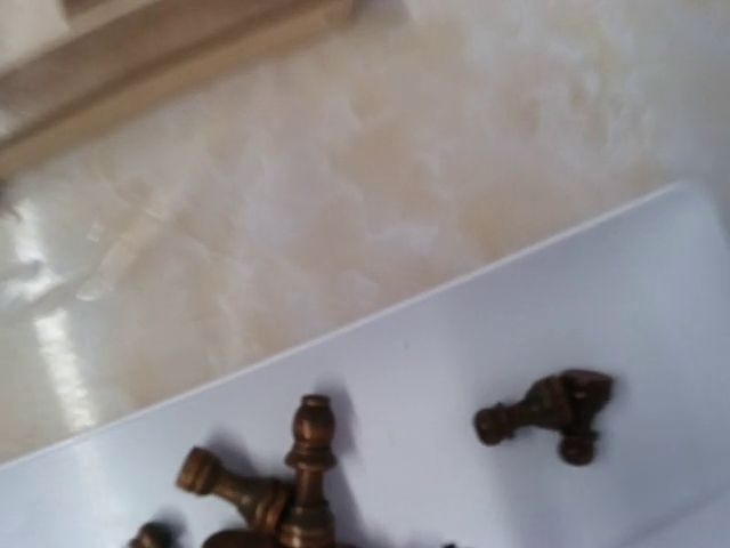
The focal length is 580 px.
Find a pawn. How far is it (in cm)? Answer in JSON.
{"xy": [259, 499], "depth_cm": 15.7}
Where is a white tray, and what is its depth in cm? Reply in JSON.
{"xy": [624, 296], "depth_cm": 17.2}
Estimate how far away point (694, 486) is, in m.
0.165
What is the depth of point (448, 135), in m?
0.179
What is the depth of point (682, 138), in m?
0.178
